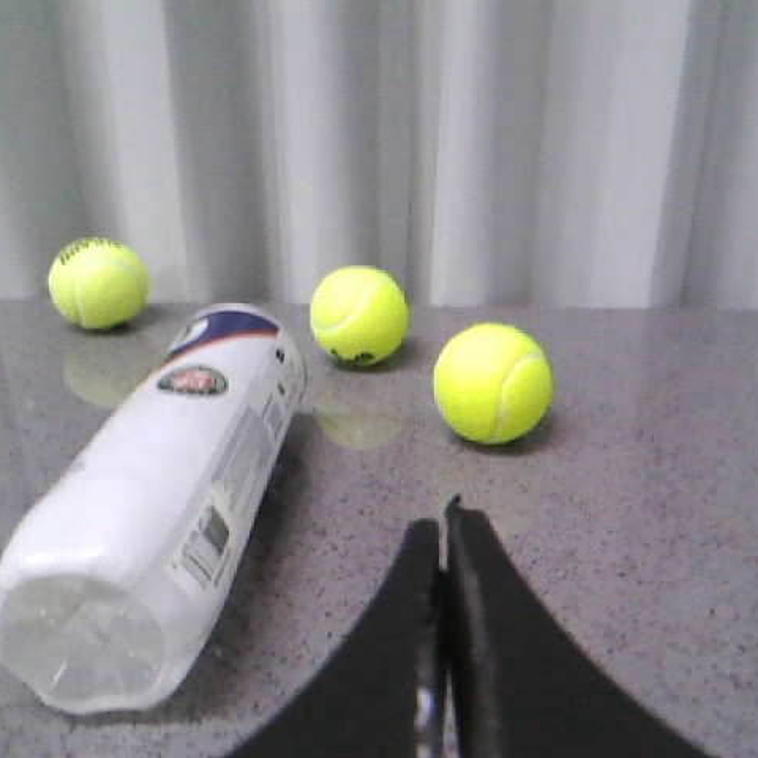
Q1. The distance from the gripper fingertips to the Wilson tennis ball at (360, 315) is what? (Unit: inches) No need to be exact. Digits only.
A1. 16

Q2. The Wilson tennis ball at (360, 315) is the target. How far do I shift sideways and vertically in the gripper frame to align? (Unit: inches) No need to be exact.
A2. 2 left and 3 down

